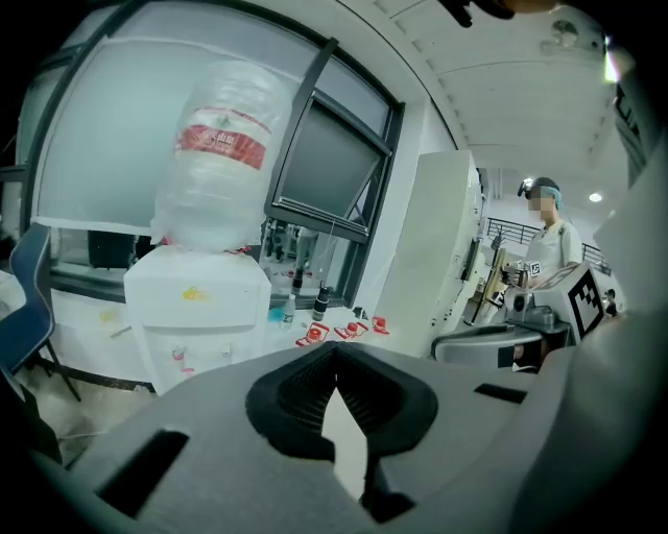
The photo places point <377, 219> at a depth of 1.35 m.
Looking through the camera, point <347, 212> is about 1.27 m away.
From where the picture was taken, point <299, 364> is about 0.07 m away.
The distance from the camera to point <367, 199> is 1.37 m.
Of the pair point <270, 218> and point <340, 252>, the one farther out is point <340, 252>.
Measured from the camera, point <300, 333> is 0.91 m away.
